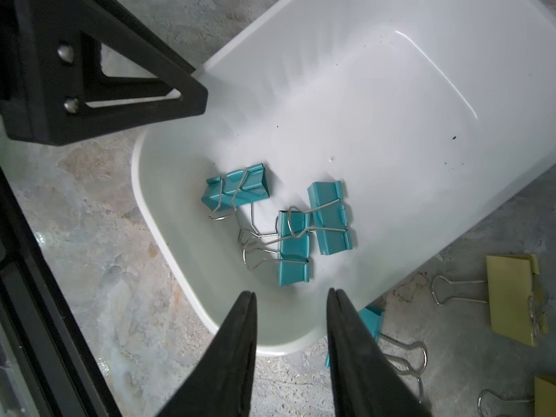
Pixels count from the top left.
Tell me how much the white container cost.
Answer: Can't tell from the photo
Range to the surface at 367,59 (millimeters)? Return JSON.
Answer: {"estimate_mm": 197}
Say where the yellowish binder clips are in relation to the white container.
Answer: Next to it, on the grey surface
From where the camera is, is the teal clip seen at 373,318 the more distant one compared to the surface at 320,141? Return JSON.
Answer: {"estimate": false}
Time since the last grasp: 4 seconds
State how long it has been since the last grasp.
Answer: 4 seconds
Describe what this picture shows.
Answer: A gripper is over a white plastic tray holding teal binder clips, with another teal clip and yellowish clips on the mottled grey surface outside it.
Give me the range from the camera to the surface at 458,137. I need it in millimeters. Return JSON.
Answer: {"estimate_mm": 173}
